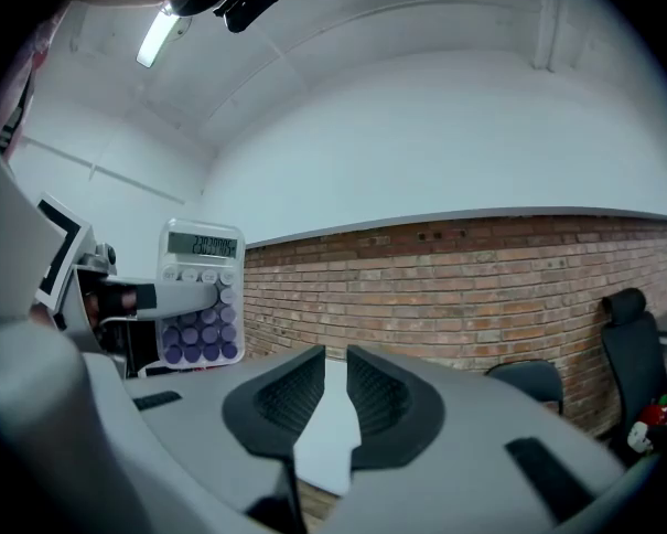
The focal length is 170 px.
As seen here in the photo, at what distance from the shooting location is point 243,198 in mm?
1232

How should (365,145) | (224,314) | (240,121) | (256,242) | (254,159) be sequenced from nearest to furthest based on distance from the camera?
(224,314) < (365,145) < (256,242) < (254,159) < (240,121)

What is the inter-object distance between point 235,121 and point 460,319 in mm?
2902

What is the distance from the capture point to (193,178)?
1732 millimetres

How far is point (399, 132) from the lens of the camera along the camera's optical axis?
0.70m

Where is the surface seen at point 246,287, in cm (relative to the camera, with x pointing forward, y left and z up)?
(122.8, 68.7, -16.2)

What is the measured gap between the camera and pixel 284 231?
0.93 m

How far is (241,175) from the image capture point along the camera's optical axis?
134.0 centimetres

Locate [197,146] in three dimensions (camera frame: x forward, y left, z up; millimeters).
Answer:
(1720, 2003, 1764)

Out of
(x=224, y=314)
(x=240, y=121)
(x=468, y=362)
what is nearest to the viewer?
(x=224, y=314)

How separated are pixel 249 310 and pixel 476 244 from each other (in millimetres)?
1454

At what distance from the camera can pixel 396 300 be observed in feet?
2.39

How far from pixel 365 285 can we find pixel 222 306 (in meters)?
0.71

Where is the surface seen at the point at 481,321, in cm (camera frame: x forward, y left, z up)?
(54.3, -61.8, -23.2)

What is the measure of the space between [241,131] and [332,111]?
61.70 inches

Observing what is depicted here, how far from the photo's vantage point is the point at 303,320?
0.94m

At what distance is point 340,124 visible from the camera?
89.4cm

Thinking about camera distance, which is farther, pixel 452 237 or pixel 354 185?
pixel 354 185

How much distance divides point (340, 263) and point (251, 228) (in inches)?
26.81

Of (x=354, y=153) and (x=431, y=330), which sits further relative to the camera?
(x=354, y=153)

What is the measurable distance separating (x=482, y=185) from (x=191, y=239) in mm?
883

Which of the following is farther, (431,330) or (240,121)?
(240,121)

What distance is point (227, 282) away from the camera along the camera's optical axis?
0.16m
